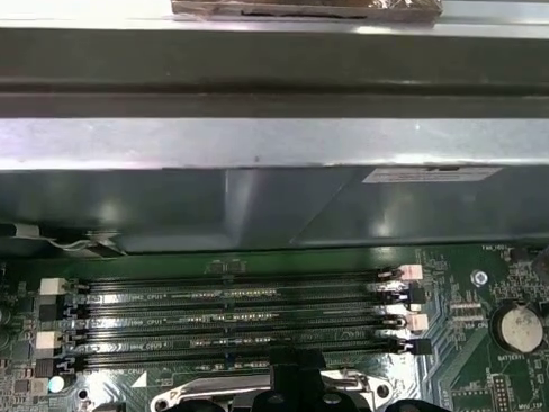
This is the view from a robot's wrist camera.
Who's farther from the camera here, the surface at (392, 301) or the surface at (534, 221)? the surface at (392, 301)
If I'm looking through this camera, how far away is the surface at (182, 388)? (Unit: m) 0.188 m
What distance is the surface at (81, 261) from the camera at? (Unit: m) 0.196 m
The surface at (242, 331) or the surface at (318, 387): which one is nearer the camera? the surface at (318, 387)
